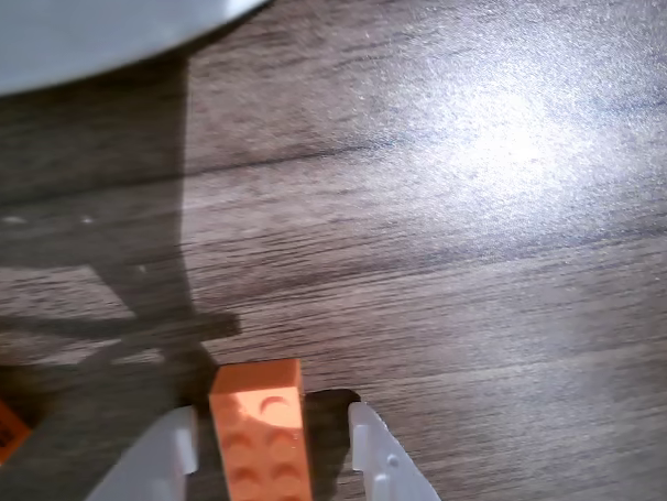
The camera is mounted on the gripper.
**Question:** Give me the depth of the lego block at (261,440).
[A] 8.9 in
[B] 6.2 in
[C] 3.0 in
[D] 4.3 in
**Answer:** [C]

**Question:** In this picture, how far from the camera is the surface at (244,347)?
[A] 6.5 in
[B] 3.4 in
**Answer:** [B]

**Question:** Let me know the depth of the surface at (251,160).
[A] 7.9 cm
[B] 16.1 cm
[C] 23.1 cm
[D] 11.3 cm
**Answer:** [A]

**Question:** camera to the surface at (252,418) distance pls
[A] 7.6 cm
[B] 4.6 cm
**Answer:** [A]

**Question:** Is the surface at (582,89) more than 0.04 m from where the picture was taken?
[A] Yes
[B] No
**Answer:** [A]

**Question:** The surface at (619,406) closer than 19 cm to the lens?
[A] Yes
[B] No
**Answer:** [A]

